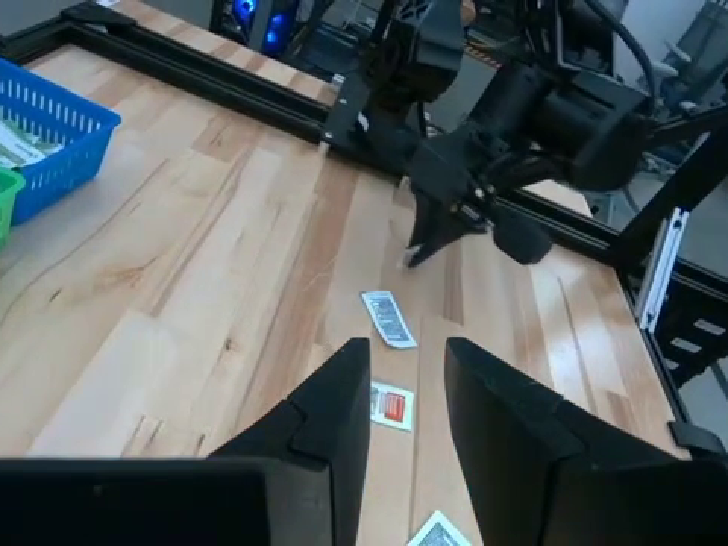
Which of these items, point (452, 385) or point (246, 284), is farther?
point (246, 284)

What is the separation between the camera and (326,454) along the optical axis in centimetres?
5.8

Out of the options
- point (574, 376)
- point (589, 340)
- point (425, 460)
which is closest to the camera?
point (425, 460)

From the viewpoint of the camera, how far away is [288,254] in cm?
43.8

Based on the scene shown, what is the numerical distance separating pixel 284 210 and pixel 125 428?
0.26 meters

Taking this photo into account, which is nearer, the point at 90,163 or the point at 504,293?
the point at 90,163

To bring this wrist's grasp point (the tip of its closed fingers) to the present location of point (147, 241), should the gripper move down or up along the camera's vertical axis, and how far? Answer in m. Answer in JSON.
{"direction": "up", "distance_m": 0.045}

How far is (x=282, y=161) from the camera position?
538 millimetres

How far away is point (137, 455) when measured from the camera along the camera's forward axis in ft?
0.90

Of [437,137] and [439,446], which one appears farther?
[437,137]

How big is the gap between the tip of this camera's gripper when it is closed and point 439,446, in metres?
0.27

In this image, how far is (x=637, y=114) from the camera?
344mm

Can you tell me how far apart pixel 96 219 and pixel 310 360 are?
202 millimetres

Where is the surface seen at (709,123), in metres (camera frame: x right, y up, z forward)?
(0.365, 0.158, 0.515)

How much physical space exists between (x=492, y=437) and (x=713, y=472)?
0.04 metres

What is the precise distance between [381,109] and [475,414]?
52.4 cm

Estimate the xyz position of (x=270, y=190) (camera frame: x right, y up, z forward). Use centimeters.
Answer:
(-9.4, 8.3, 49.5)

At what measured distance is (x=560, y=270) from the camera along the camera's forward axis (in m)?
0.59

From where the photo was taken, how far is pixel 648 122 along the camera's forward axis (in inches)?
13.86

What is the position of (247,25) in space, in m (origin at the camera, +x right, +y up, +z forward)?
(-0.515, 1.099, 2.179)

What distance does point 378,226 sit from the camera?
517mm

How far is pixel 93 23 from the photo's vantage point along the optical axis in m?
0.56

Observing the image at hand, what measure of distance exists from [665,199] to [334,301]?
436mm

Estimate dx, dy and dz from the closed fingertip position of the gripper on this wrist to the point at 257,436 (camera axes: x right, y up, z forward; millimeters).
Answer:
(-24, -1, -46)

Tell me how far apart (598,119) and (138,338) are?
35.3 centimetres

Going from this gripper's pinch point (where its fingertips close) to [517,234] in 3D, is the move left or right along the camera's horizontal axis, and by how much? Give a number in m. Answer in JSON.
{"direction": "right", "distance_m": 0.118}

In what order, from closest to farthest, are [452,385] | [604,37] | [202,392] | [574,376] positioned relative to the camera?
[452,385], [202,392], [604,37], [574,376]
